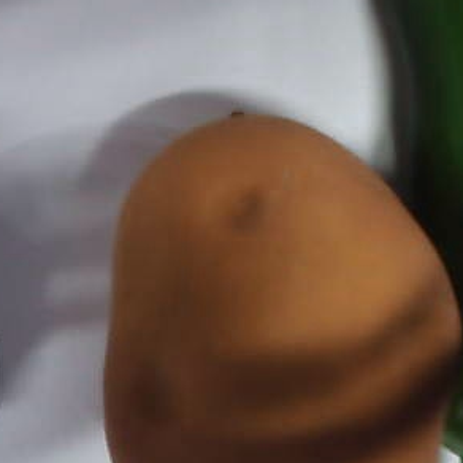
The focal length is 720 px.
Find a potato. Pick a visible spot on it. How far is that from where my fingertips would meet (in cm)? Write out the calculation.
Where the fingertips would meet: at (243, 362), depth ~ 13.3 cm
Potato: at (279, 360), depth ~ 11.4 cm
Ahead = object depth - fingertip depth = 11.4 - 13.3 = -1.9 cm
Right of the fingertips ~ 0.6 cm
Down from the fingertips ~ -0.4 cm
Total distance = sqrt(ahead**2 + right**2 + down**2) = sqrt((-1.9)**2 + 0.6**2 + (-0.4)**2) = 2.0 cm
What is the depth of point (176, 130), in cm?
17.1
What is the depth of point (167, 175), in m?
0.126
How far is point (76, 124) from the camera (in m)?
0.171
